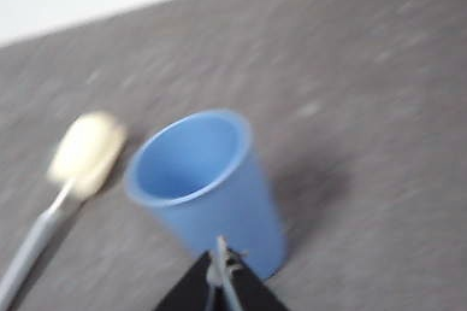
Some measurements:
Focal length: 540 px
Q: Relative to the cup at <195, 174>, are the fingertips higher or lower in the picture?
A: lower
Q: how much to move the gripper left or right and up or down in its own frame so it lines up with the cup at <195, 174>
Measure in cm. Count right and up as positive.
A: (-1.8, -7.9)
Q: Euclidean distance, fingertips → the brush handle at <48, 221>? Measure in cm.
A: 41.7
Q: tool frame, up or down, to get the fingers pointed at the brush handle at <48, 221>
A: down
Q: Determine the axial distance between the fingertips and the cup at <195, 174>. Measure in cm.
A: 25.6
